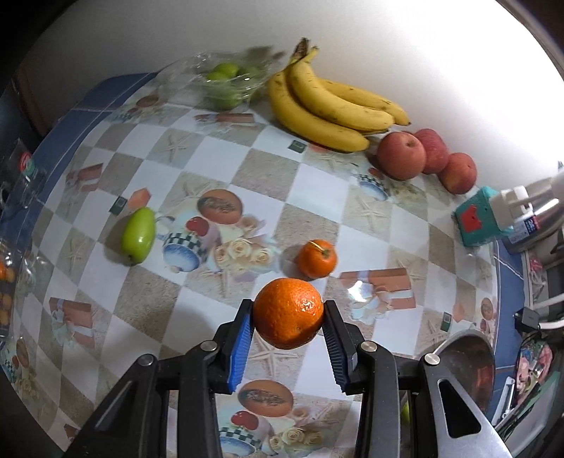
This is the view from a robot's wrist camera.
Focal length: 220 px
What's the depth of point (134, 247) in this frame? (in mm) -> 167
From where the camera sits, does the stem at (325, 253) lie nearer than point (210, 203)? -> yes
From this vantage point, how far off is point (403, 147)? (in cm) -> 23.9
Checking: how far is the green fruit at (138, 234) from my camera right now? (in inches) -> 6.7
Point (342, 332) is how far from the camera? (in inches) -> 3.4
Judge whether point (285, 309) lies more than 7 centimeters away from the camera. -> yes
